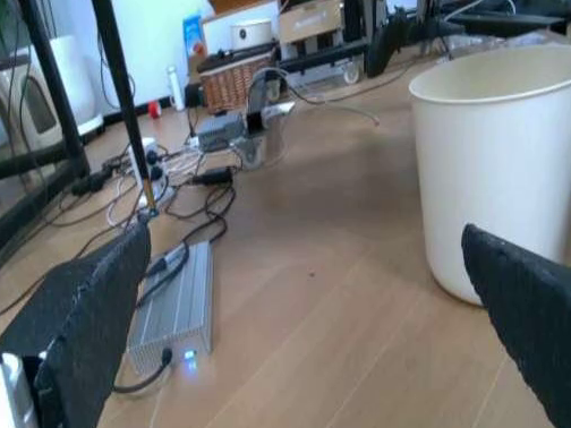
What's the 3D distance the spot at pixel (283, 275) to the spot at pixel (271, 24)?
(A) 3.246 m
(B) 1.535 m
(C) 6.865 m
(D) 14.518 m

B

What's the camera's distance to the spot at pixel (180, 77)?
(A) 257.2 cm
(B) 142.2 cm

A

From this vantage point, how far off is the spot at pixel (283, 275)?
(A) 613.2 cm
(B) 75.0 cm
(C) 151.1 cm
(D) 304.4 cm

B

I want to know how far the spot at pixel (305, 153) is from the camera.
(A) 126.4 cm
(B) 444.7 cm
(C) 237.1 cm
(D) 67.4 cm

A

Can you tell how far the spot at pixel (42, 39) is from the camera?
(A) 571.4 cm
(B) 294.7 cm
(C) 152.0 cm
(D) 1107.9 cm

C

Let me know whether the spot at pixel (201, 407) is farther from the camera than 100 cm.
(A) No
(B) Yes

A

